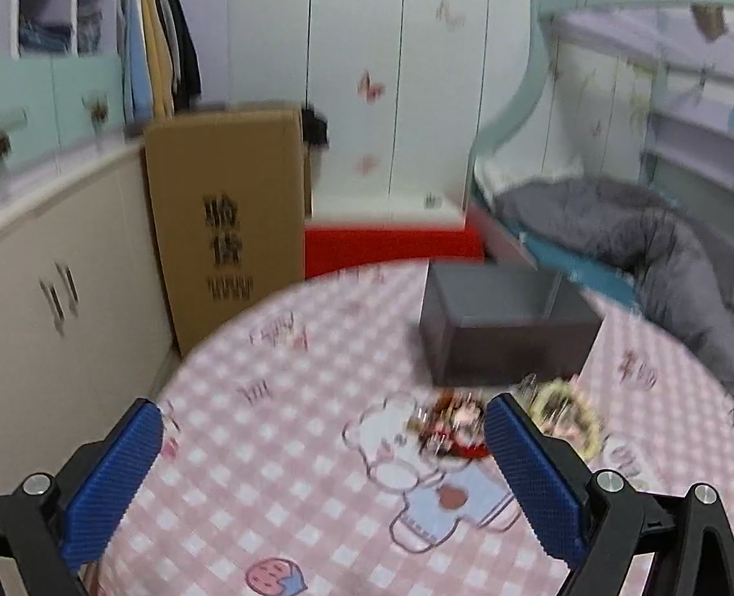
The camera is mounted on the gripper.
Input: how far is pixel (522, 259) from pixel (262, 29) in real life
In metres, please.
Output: 1.384 m
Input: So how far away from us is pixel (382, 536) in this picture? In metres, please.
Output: 0.204 m
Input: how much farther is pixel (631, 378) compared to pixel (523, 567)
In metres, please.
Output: 0.144 m
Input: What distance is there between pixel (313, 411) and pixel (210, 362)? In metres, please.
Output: 0.104 m
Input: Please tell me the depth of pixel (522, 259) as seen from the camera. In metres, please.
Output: 1.353 m
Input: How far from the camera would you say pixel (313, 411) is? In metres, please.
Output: 0.287 m
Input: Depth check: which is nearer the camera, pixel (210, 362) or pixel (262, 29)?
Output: pixel (210, 362)
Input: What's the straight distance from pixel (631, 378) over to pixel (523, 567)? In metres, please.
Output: 0.235 m
